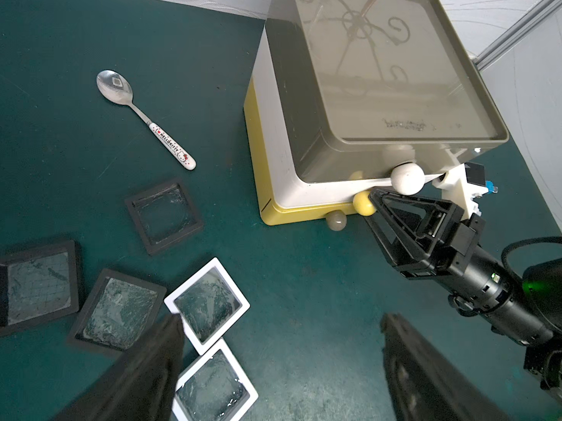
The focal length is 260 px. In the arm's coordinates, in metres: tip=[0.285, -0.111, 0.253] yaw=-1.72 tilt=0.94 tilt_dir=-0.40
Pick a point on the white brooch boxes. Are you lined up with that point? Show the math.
White brooch boxes: at (208, 306)
Spot straight below the gripper: (219, 317)
Error right in the picture: about -0.014 m
Error up in the picture: about 0.012 m
Picture right, in the arm's axes = (cos(yaw), sin(yaw)) = (cos(-1.72), sin(-1.72)) = (-0.149, -0.989)
Picture up, in the arm's axes = (-sin(yaw), cos(yaw)) = (0.989, -0.149)
Move = error right * picture right + error up * picture up = -0.014 * (-0.149, -0.989) + 0.012 * (0.989, -0.149) = (0.014, 0.012) m
New position = tip + move = (0.285, -0.111) + (0.014, 0.012) = (0.299, -0.099) m
Length of the move = sqrt(0.014^2 + 0.012^2) = 0.018 m
Lined up (within 0.02 m)? 0.018 < 0.02, so yes
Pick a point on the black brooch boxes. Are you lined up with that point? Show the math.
Black brooch boxes: at (33, 288)
Spot straight below the gripper: (219, 317)
Error right in the picture: about -0.187 m
Error up in the picture: about 0.027 m
Picture right, in the arm's axes = (cos(yaw), sin(yaw)) = (cos(-1.72), sin(-1.72)) = (-0.149, -0.989)
Picture up, in the arm's axes = (-sin(yaw), cos(yaw)) = (0.989, -0.149)
Move = error right * picture right + error up * picture up = -0.187 * (-0.149, -0.989) + 0.027 * (0.989, -0.149) = (0.055, 0.181) m
New position = tip + move = (0.285, -0.111) + (0.055, 0.181) = (0.340, 0.070) m
Length of the move = sqrt(0.055^2 + 0.181^2) = 0.189 m
Lined up (within 0.02 m)? 0.189 >= 0.02, so no
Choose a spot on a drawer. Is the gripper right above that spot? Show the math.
Drawer: at (377, 62)
Spot straight below the gripper: (219, 317)
Error right in the picture: about 0.097 m
Error up in the picture: about 0.194 m
Picture right, in the arm's axes = (cos(yaw), sin(yaw)) = (cos(-1.72), sin(-1.72)) = (-0.149, -0.989)
Picture up, in the arm's axes = (-sin(yaw), cos(yaw)) = (0.989, -0.149)
Move = error right * picture right + error up * picture up = 0.097 * (-0.149, -0.989) + 0.194 * (0.989, -0.149) = (0.177, -0.125) m
New position = tip + move = (0.285, -0.111) + (0.177, -0.125) = (0.462, -0.236) m
Length of the move = sqrt(0.177^2 + (-0.125)^2) = 0.217 m
Lined up (within 0.02 m)? 0.217 >= 0.02, so no
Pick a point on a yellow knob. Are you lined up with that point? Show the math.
Yellow knob: at (361, 202)
Spot straight below the gripper: (219, 317)
Error right in the picture: about 0.136 m
Error up in the picture: about 0.111 m
Picture right, in the arm's axes = (cos(yaw), sin(yaw)) = (cos(-1.72), sin(-1.72)) = (-0.149, -0.989)
Picture up, in the arm's axes = (-sin(yaw), cos(yaw)) = (0.989, -0.149)
Move = error right * picture right + error up * picture up = 0.136 * (-0.149, -0.989) + 0.111 * (0.989, -0.149) = (0.090, -0.151) m
New position = tip + move = (0.285, -0.111) + (0.090, -0.151) = (0.375, -0.262) m
Length of the move = sqrt(0.090^2 + (-0.151)^2) = 0.176 m
Lined up (within 0.02 m)? 0.176 >= 0.02, so no
